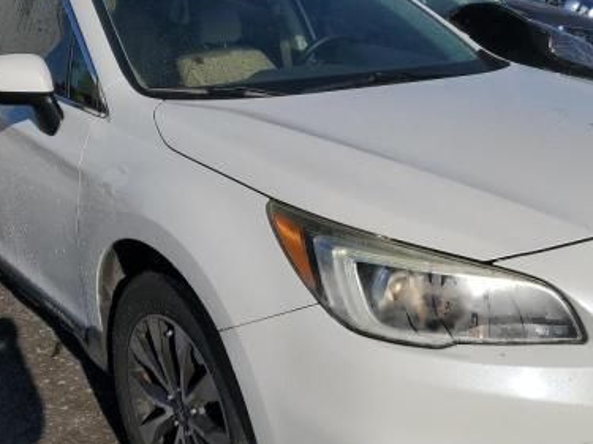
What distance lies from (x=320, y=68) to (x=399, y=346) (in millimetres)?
1387

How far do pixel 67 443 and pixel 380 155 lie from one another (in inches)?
63.2

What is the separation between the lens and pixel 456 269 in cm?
162

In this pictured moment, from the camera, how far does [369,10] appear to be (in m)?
3.20

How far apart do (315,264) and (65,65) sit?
4.49 ft

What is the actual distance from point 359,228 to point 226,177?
0.40 metres

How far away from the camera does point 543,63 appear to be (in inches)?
184

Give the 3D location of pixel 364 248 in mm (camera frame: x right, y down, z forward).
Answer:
(144, 57, 1664)

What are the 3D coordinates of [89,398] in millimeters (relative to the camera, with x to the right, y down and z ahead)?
(-781, 670, 3059)

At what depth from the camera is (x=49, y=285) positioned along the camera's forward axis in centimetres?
281

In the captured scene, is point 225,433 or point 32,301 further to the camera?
point 32,301

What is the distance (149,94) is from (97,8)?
466 mm

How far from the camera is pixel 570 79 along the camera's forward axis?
2.94 meters

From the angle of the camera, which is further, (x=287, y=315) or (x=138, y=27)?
(x=138, y=27)

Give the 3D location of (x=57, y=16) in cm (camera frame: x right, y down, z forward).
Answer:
(-82, -71, 276)

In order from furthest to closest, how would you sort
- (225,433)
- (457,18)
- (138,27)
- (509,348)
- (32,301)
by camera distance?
(457,18) > (32,301) > (138,27) > (225,433) > (509,348)

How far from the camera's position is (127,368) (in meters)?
2.41

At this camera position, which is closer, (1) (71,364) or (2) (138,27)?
(2) (138,27)

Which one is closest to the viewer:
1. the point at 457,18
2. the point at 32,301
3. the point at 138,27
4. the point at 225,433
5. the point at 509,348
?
the point at 509,348

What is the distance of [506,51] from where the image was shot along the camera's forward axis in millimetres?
4966

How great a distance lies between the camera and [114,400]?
3059 mm

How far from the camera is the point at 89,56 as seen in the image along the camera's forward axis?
249 cm

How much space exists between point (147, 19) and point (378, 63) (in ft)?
2.67
